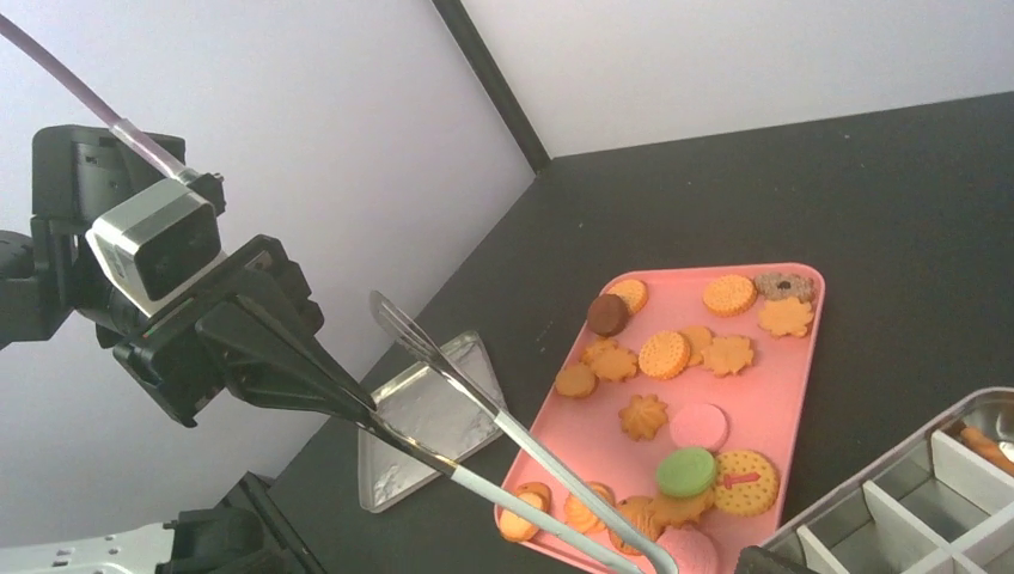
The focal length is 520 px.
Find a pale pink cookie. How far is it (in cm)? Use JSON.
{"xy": [698, 423], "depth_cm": 40.6}
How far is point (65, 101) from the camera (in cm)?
56.5
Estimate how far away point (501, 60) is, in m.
0.887
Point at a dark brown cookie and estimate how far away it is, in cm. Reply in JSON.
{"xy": [606, 311], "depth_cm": 53.0}
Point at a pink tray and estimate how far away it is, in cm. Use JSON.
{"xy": [758, 395], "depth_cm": 40.0}
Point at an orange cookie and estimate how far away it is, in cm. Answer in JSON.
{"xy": [730, 292], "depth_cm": 47.9}
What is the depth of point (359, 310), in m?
0.809
